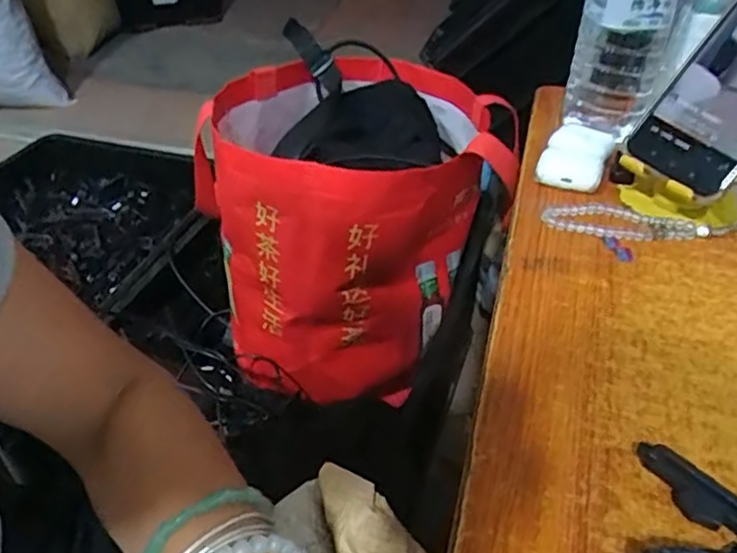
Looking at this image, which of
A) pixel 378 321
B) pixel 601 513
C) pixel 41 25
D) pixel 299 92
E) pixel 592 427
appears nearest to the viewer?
pixel 601 513

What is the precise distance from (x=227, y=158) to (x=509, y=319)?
1.090 ft

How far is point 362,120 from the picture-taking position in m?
0.775

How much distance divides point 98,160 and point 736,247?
1.108 m

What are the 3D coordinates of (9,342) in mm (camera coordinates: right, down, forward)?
(-156, 29, 280)

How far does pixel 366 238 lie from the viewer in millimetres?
598

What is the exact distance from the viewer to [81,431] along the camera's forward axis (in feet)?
0.935

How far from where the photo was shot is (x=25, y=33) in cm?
190.7

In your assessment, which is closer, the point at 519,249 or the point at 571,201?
the point at 519,249

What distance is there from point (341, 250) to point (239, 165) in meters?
0.124

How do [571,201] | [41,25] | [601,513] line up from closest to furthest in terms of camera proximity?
[601,513]
[571,201]
[41,25]

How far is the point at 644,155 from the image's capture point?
0.486 m

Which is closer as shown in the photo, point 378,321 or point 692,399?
point 692,399

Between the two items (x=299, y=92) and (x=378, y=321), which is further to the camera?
(x=299, y=92)

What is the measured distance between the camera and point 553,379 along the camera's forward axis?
35.9 cm

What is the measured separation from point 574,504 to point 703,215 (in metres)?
0.293

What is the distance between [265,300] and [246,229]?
80 millimetres

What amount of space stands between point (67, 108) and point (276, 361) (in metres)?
1.891

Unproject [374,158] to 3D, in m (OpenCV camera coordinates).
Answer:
(0.006, -0.116, 0.636)

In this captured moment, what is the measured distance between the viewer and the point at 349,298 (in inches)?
25.18

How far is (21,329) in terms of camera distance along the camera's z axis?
0.282m

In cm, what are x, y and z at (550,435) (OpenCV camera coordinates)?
(9.4, 8.2, 33.1)

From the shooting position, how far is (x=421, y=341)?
724 millimetres
